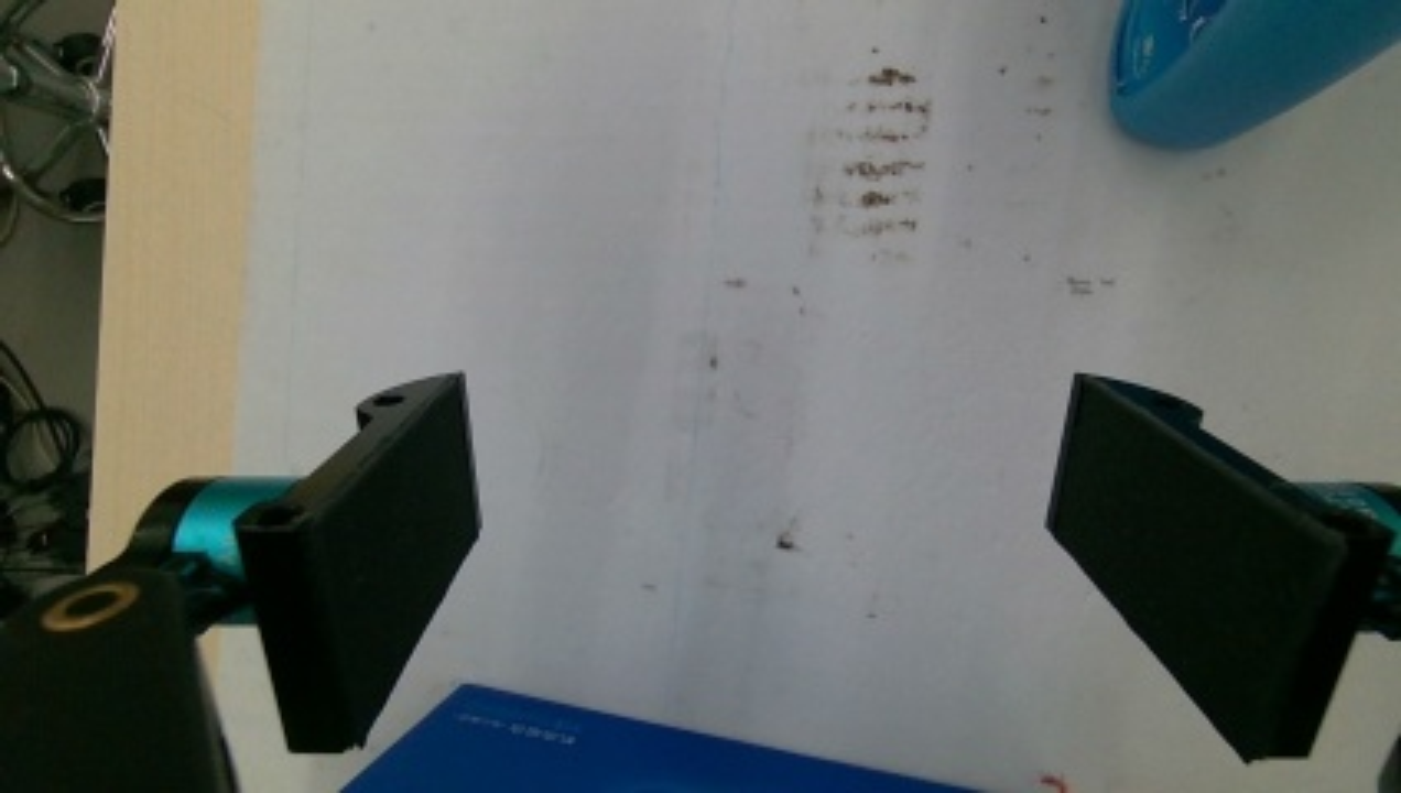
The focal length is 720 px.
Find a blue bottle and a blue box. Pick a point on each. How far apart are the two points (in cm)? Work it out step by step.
Blue bottle: pixel (1224, 61), depth ≈ 19.3 cm
Blue box: pixel (497, 741), depth ≈ 26.3 cm
Gap across the image ≈ 30.8 cm
Depth gap = 26.3 - 19.3 = 7.0 cm
Total distance = √(gap across the image² + depth gap²) = √(30.8² + 7.0²) = 31.6 cm
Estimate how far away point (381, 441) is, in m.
0.084
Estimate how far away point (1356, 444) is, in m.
0.247
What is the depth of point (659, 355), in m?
0.283
